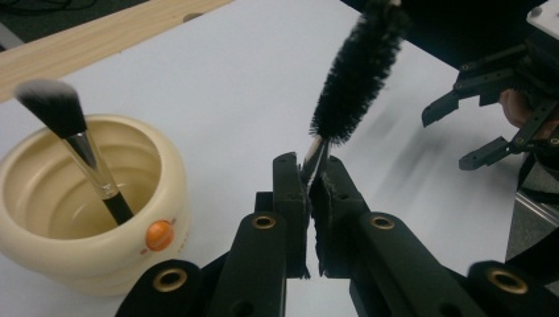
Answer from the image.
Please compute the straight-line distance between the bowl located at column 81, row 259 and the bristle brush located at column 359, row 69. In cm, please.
Approximately 15.8 centimetres

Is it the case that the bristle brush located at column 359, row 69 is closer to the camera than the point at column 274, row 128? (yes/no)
Yes

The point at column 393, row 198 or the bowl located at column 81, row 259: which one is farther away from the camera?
The point at column 393, row 198

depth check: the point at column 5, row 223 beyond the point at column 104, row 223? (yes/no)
No

